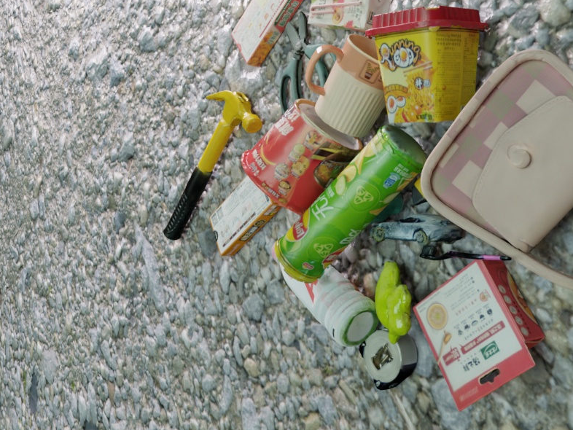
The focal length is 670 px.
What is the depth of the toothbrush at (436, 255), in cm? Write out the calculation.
Edge pixels: (422, 246), (509, 260)
Physical size across the line of sight ~ 9.6 cm
Apparent size = sqrt((509 - 422)**2 + (260 - 246)**2) = 88 px
Depth = focal length * physical size / apparent size = 670 * 9.6 / 88 = 73.1 cm
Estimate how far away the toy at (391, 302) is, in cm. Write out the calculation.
Edge pixels: (393, 261), (393, 344)
Physical size across the line of sight ~ 9.9 cm
Apparent size = 344 - 261 = 83 px
Depth = focal length * physical size / apparent size = 670 * 9.9 / 83 = 79.9 cm
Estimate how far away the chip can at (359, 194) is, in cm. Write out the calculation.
Edge pixels: (413, 138), (286, 274)
Physical size across the line of sight ~ 22.5 cm
Apparent size = sqrt((413 - 286)**2 + (274 - 138)**2) = 186 px
Depth = focal length * physical size / apparent size = 670 * 22.5 / 186 = 81.0 cm
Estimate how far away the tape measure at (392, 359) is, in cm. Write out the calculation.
Edge pixels: (384, 329), (384, 390)
Physical size across the line of sight ~ 7.5 cm
Apparent size = 390 - 329 = 61 px
Depth = focal length * physical size / apparent size = 670 * 7.5 / 61 = 82.4 cm
